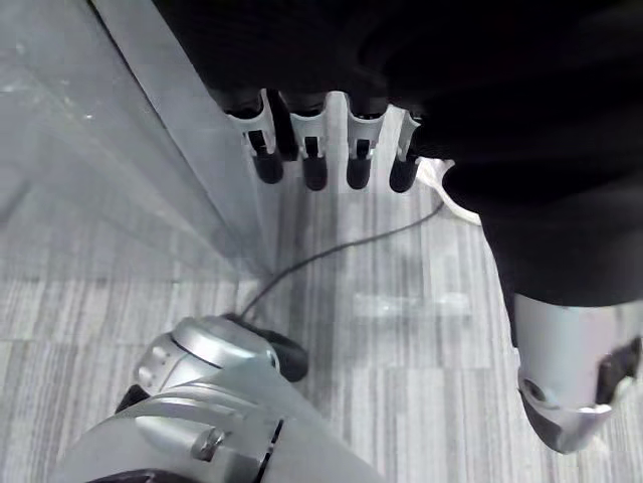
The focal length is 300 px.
Give the depth of the surface at (24, 144) relative to the camera.
Answer:
The camera sees the surface at (24, 144) at a depth of 7.9 in.
What depth does the camera see the surface at (289, 72) at?
Answer:
Measured from the camera, the surface at (289, 72) is 3.0 in away.
What's the distance from my viewpoint to the surface at (137, 112)?
Answer:
The distance from the camera to the surface at (137, 112) is 7.5 in.
What is the depth value of the surface at (186, 451)?
Answer:
Relative to the camera, the surface at (186, 451) sits at a depth of 6.5 in.
Give me the depth of the surface at (473, 353).
Answer:
The camera is separated from the surface at (473, 353) by 25.6 in.
Which sits in front relative to the camera, the surface at (563, 288) or the surface at (288, 436)?
Answer:
Of the surface at (563, 288) and the surface at (288, 436), the camera is closer to the surface at (563, 288).
